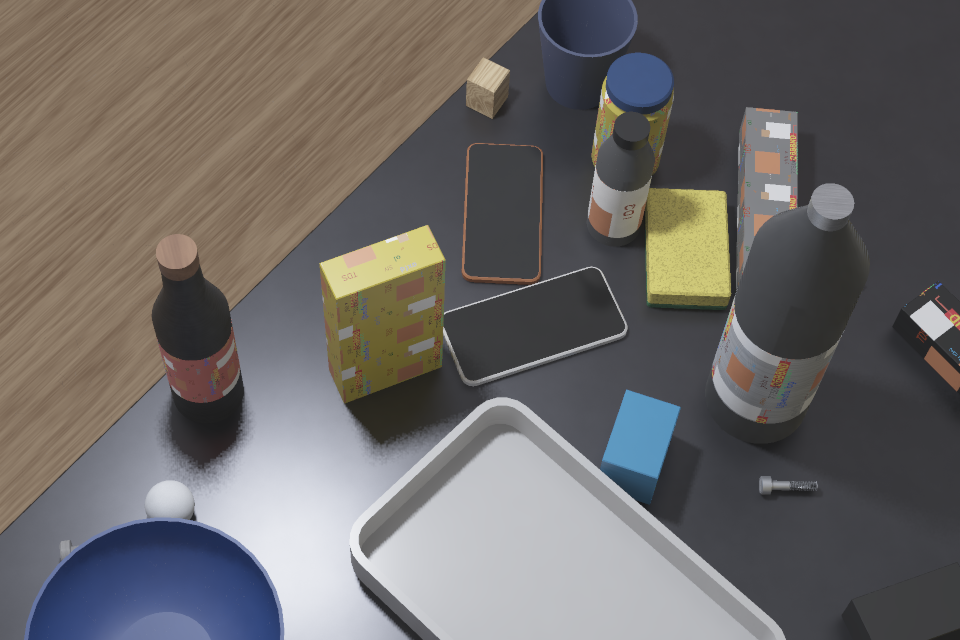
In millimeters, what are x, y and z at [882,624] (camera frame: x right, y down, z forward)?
(313, 237, 1364)

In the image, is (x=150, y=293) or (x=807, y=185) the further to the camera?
(x=150, y=293)

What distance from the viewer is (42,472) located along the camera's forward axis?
2314mm

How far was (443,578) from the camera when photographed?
1.41 m

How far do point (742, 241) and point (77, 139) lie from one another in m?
1.33

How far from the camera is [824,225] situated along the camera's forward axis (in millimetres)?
1229

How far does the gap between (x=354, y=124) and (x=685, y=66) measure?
3.309 feet

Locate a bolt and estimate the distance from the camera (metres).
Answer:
(784, 485), 1.449 metres

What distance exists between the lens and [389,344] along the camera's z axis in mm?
1425

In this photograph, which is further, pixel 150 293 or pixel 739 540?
pixel 150 293

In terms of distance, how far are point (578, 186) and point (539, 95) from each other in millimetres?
106

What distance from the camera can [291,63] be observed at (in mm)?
2648

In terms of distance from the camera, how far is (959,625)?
1.37 metres

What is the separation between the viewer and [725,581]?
4.520 feet

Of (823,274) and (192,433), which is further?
(192,433)

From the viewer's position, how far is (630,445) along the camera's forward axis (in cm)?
141.3

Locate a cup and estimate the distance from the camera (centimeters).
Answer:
[583, 36], 164.2 centimeters

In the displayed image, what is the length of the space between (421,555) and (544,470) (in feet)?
0.41

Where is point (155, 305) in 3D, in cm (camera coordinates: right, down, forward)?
(-25.0, -1.1, 135.1)
